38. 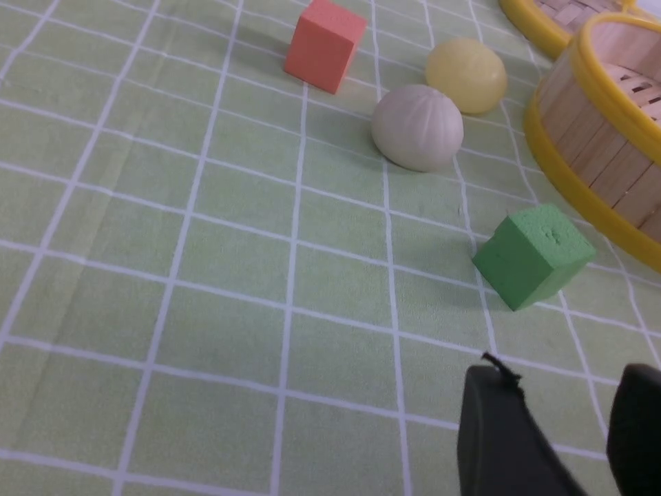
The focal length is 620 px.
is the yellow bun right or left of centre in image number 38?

right

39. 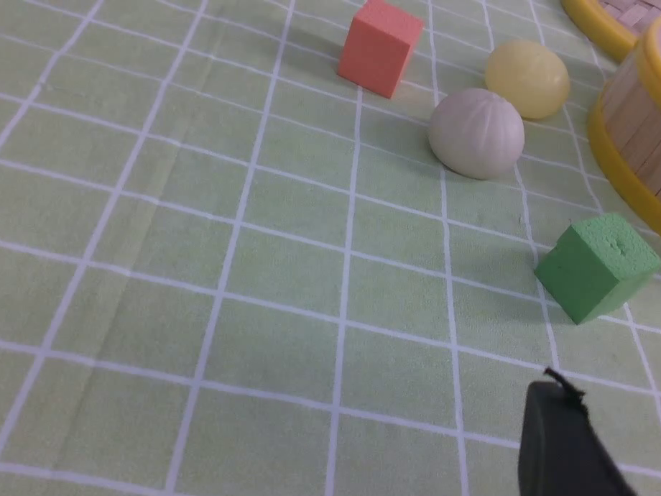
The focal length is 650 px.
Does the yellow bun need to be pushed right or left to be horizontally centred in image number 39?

left

